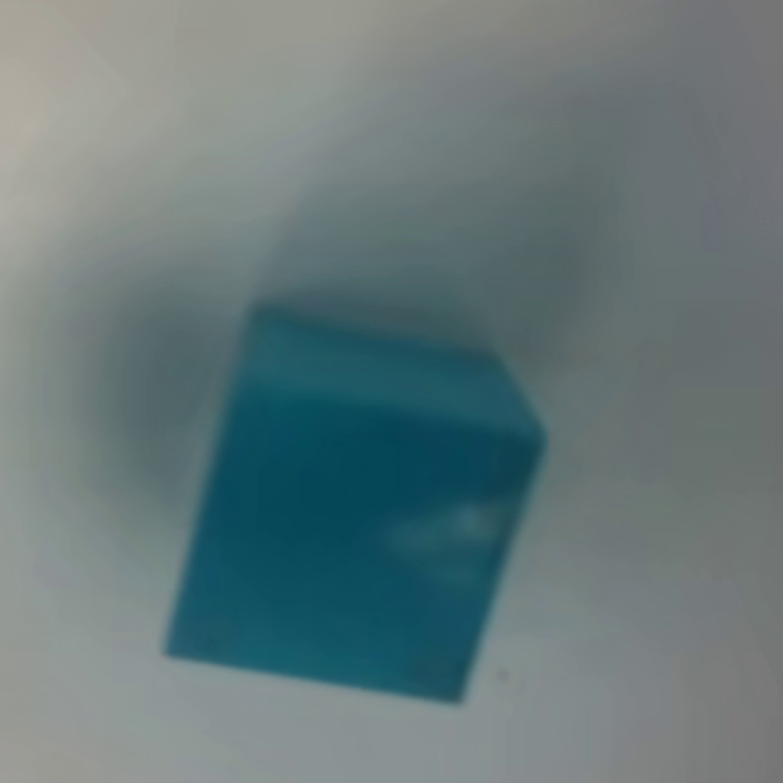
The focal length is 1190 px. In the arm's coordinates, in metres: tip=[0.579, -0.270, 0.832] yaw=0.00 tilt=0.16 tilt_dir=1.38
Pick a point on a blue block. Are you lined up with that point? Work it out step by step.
Blue block: at (379, 457)
Spot straight below the gripper: (307, 613)
Offset right in the image ≈ 0.008 m
Offset up in the image ≈ 0.021 m
Image right, in the arm's axes = (cos(yaw), sin(yaw)) = (cos(0.00), sin(0.00)) = (1.000, 0.000)
Image up, in the arm's axes = (-sin(yaw), cos(yaw)) = (0.000, 1.000)
Move = offset right × image right + offset up × image up = 0.008 × (1.000, 0.000) + 0.021 × (0.000, 1.000) = (0.008, 0.021) m
New position = tip + move = (0.579, -0.270) + (0.008, 0.021) = (0.587, -0.249) m
Distance to move = √(0.008² + 0.021²) = 0.022 m
Lined up (within 0.02 m)? 0.022 ≥ 0.02, so no
